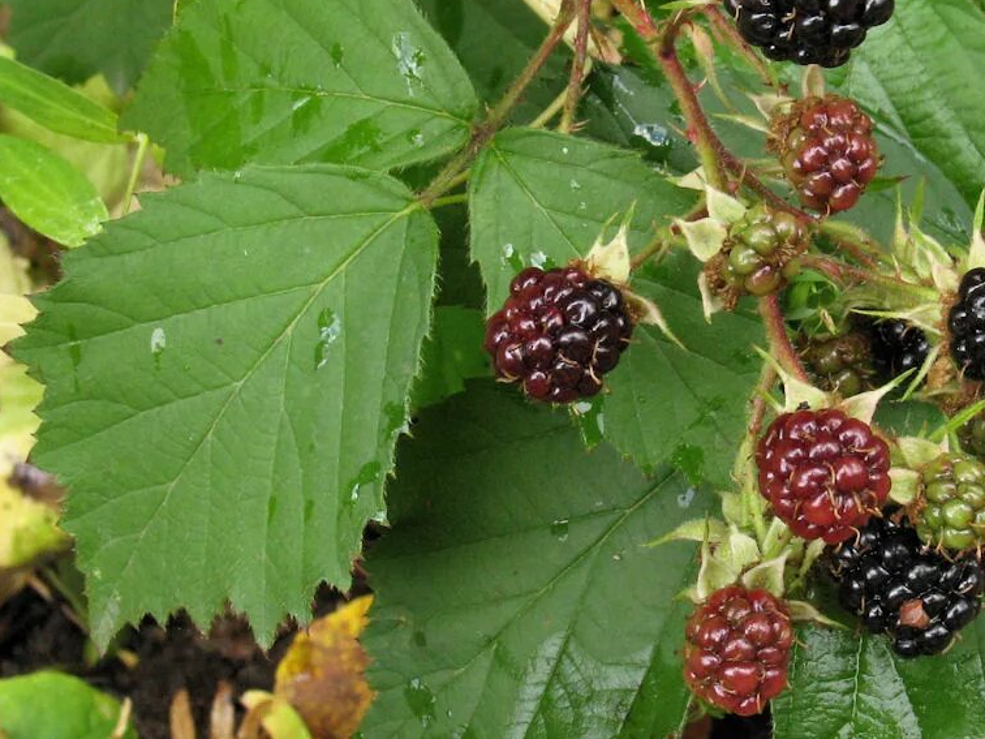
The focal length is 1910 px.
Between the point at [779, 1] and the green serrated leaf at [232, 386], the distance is 8.3 centimetres.
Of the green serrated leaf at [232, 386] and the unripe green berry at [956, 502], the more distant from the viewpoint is the green serrated leaf.
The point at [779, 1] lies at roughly 19.9 centimetres from the camera.
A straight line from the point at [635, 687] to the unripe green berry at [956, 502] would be 7.0 centimetres long.
